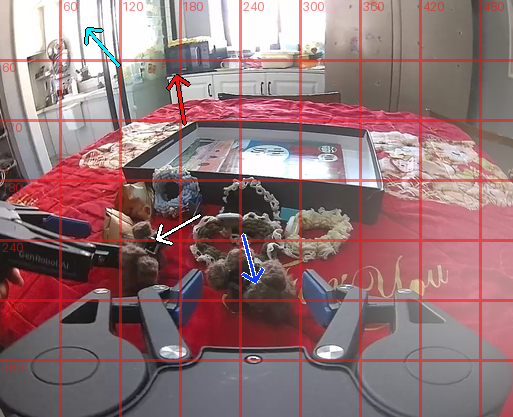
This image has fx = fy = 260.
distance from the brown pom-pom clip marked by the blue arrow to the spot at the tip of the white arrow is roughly 9.6cm
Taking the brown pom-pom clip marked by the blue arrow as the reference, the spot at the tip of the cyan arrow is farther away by 233.1cm.
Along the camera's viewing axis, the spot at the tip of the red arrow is 203.2cm out.
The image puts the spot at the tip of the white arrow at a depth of 20.8cm.
